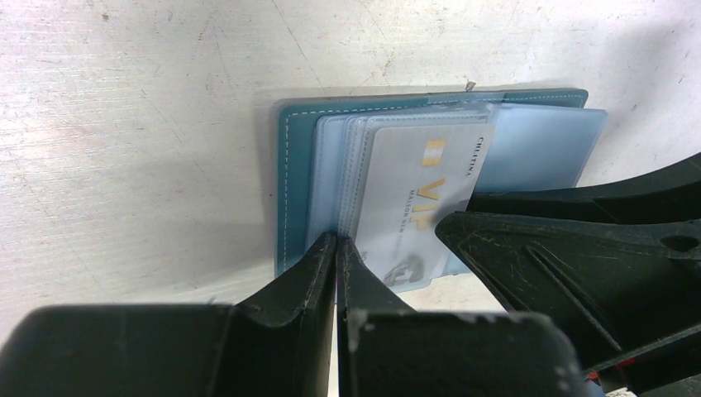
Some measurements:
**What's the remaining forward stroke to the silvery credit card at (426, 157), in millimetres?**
21 millimetres

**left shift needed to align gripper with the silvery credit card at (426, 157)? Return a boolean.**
false

